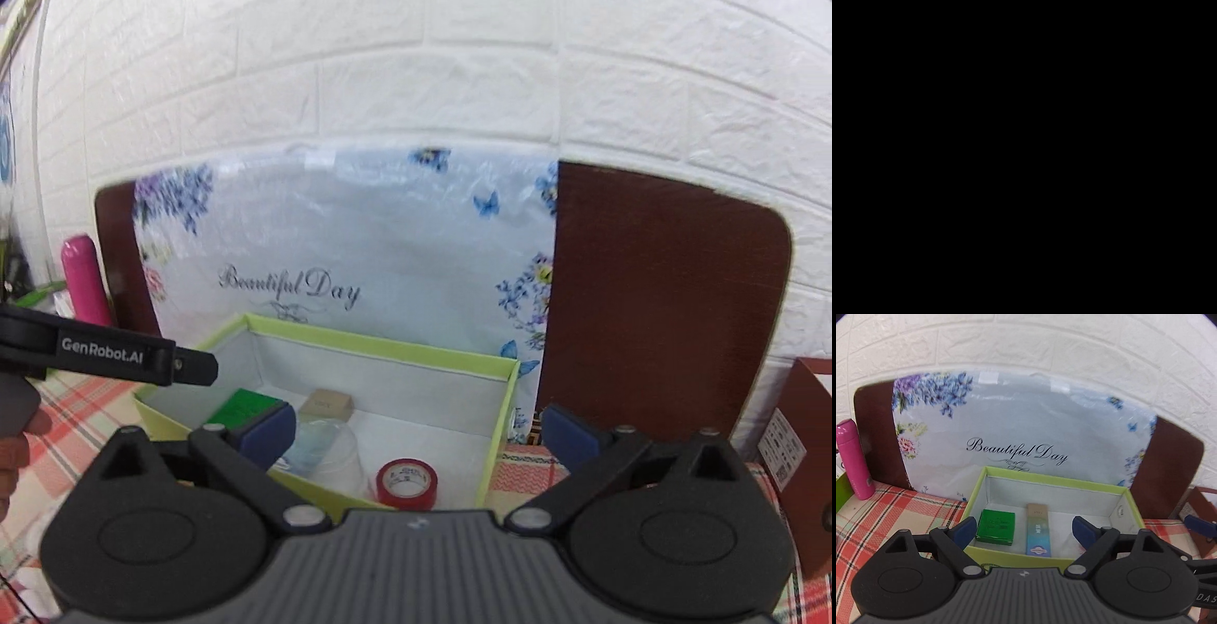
Which is the more faraway one, the long tan-and-blue carton at pixel column 1038, row 528 or the light green open box at pixel column 1003, row 557? Answer: The long tan-and-blue carton.
Which is the more faraway one, the small green box at pixel column 997, row 526 or pixel column 969, row 360? Answer: The small green box at pixel column 997, row 526.
Which is the more faraway one, pixel column 1094, row 439 or pixel column 1075, row 490? Answer: Pixel column 1075, row 490.
Looking at this photo, what's the depth of pixel column 971, row 444 in inches? Answer: 11.5 inches.
Camera distance of pixel column 1160, row 532 in inches? Answer: 12.7 inches.
what depth is pixel column 889, row 418 at
I need it in inches. Answer: 10.5 inches.
Find the distance between pixel column 956, row 457 and the camera. I need it in inches. Answer: 12.1 inches.
